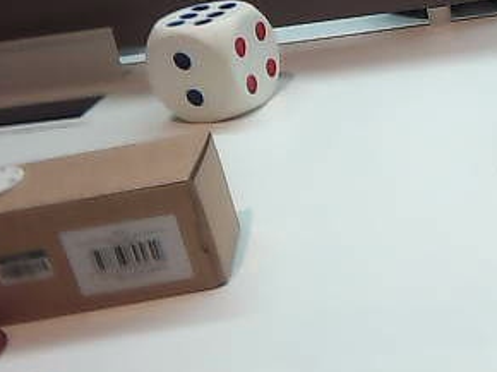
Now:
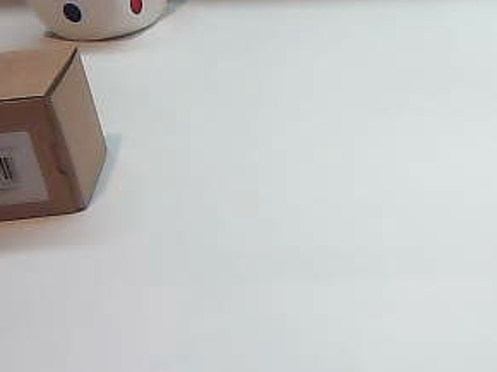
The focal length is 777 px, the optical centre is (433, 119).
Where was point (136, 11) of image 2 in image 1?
[252, 91]
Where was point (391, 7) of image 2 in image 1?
[490, 66]
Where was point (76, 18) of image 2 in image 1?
[198, 102]
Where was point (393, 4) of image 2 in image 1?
[491, 62]
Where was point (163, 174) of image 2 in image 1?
[293, 245]
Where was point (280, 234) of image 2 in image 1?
[410, 298]
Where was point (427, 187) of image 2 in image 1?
out of view
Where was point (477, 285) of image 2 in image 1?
out of view
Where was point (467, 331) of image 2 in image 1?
out of view
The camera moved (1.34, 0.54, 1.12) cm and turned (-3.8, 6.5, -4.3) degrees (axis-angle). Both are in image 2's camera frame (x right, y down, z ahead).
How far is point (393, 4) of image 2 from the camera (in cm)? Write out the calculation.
Match in image 1: (491, 62)
Lens distortion: small
Corrected for the turn = (491, 62) rotated by (3.8, -6.5, 4.3) degrees = (409, 11)
Shift in x = 409 − 393 = 16 px
Pixels from centre = 409 − 433 = -24 px
Depth = (focal length × move right − pixels from centre × move ahead) ÷ shift = (777 × 1.34 − (-24) × 1.12) ÷ 16 = (1041.18 − (-26.88)) ÷ 16 = 1068.06 ÷ 16 = 66.8 cm
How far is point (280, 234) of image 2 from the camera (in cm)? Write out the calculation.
Match in image 1: (410, 298)
Lens distortion: small
Corrected for the turn = (410, 298) rotated by (3.8, -6.5, 4.3) degrees = (311, 241)
Shift in x = 311 − 280 = 31 px
Pixels from centre = 311 − 433 = -122 px
Depth = (focal length × move right − pixels from centre × move ahead) ÷ shift = (777 × 1.34 − (-122) × 1.12) ÷ 31 = (1041.18 − (-136.64)) ÷ 31 = 1177.82 ÷ 31 = 38.0 cm
